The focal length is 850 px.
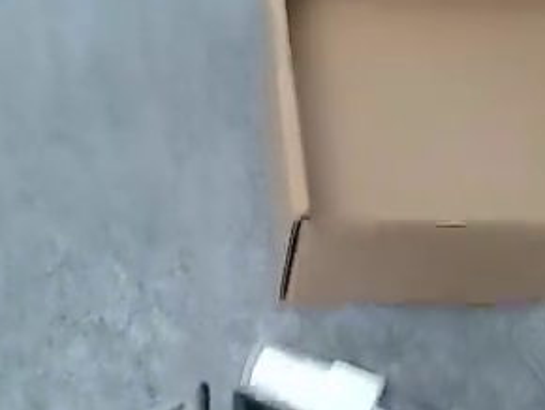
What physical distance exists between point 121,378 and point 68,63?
13.8 cm

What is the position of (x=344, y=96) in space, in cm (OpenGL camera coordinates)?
(3.1, 4.5, -36.2)

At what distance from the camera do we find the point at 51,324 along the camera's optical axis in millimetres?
278

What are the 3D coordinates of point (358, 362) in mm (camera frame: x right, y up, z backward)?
(28, -52, -276)

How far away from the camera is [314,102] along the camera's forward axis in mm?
359

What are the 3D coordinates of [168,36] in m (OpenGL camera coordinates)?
(-0.043, 0.068, -0.360)

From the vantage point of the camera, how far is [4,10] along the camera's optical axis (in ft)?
1.198

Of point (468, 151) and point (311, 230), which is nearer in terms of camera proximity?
point (311, 230)

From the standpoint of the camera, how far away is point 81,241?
0.969 ft

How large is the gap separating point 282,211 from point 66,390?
0.295ft

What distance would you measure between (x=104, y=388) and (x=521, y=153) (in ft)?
0.638

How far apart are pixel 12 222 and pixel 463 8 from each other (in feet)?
0.729

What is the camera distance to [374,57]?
1.232 ft

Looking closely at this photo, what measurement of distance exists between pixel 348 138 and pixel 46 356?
15.0 cm

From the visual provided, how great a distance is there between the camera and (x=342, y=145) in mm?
348

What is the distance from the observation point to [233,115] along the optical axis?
0.335m

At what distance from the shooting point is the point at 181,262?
0.963 feet

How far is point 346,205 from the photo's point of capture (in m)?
0.331

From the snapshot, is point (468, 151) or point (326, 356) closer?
point (326, 356)

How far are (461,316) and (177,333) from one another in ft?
0.320
